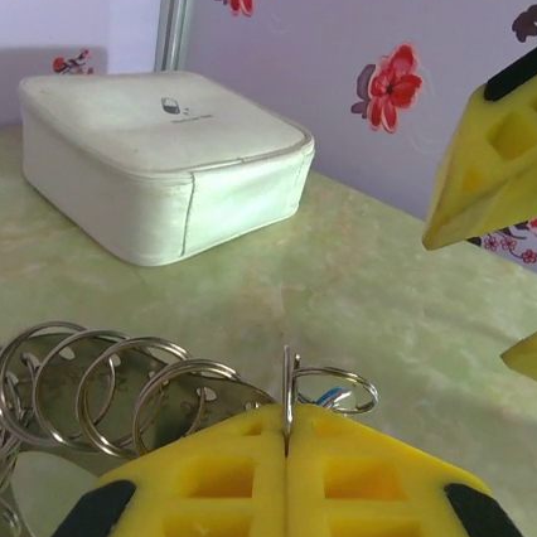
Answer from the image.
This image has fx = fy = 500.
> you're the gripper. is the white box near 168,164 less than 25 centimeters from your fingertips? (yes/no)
No.
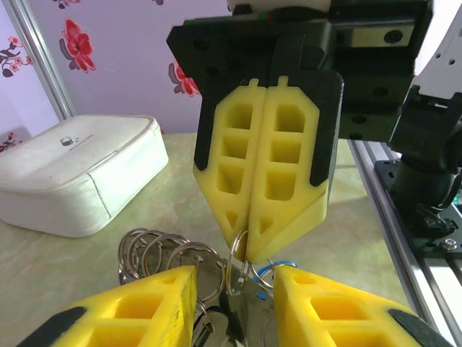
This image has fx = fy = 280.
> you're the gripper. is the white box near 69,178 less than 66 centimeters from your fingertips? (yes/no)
Yes.
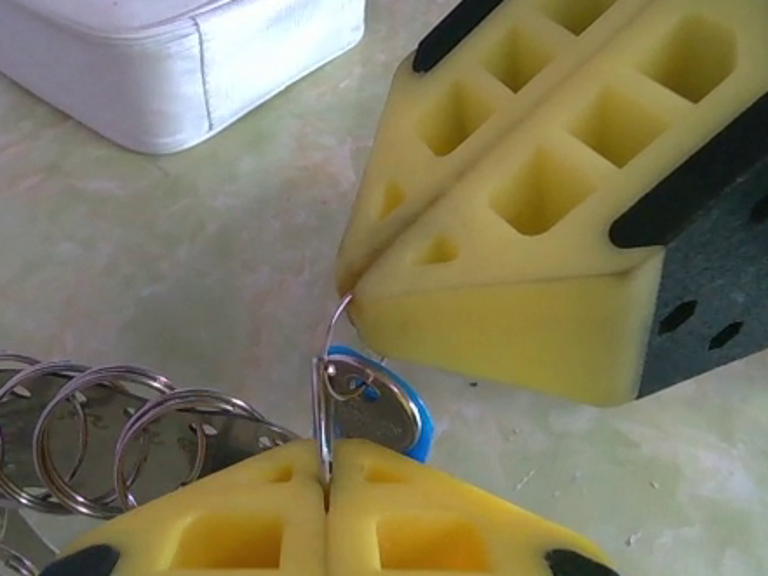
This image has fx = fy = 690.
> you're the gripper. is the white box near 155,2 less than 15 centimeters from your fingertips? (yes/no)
No.
